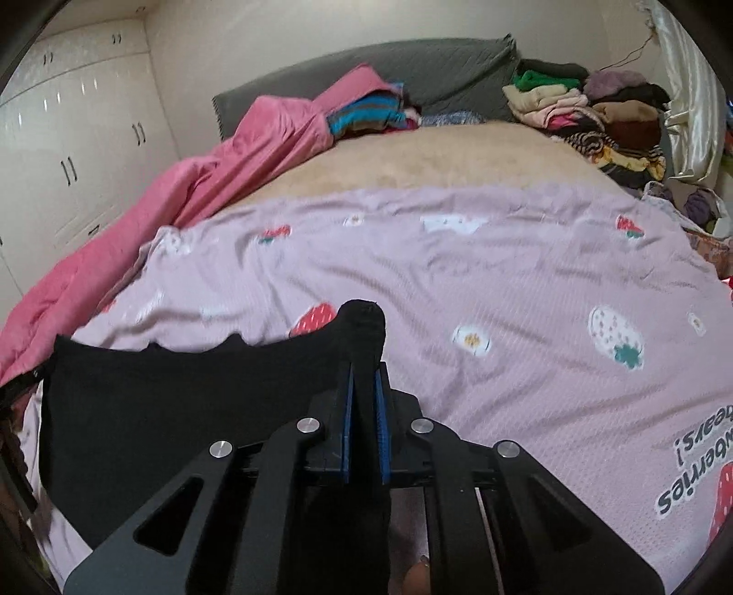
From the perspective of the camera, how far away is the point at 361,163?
0.810 metres

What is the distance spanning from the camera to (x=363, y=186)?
62.0 cm

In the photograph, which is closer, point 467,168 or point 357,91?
point 467,168

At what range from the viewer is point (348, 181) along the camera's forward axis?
0.680 metres

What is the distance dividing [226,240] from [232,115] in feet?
6.139

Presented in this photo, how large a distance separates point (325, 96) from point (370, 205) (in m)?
1.383

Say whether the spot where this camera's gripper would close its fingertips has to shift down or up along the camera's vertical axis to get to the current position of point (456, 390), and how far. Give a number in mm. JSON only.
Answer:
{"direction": "down", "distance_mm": 26}

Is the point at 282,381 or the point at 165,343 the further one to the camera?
the point at 165,343

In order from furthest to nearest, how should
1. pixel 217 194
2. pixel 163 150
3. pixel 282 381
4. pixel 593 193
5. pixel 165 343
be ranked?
pixel 163 150, pixel 217 194, pixel 593 193, pixel 165 343, pixel 282 381

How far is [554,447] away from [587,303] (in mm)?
154

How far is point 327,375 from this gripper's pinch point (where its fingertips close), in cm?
3.2

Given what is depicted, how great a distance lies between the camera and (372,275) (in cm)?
30.1

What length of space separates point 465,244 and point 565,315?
0.150 m

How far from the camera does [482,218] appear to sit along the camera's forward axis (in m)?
0.358

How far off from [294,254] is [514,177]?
507 millimetres

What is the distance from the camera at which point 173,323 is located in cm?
30.0

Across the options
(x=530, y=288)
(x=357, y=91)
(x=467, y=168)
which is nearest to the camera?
(x=530, y=288)

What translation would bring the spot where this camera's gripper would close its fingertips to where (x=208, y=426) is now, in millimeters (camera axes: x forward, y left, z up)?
(11, 96, -40)

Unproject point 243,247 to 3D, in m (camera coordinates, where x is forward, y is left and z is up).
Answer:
(0.434, 0.203, 0.090)

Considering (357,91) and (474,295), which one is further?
(357,91)

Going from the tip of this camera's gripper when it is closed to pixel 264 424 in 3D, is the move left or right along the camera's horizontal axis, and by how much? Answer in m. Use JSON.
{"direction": "left", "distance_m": 0.057}

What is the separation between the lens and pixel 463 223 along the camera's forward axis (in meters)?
0.357

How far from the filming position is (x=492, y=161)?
634 millimetres

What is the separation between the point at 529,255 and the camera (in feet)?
0.919

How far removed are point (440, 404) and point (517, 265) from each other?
0.184 m

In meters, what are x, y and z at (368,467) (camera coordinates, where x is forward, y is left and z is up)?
(0.088, -0.001, -0.059)

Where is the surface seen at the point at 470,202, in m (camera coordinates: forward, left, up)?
(0.386, -0.160, 0.148)
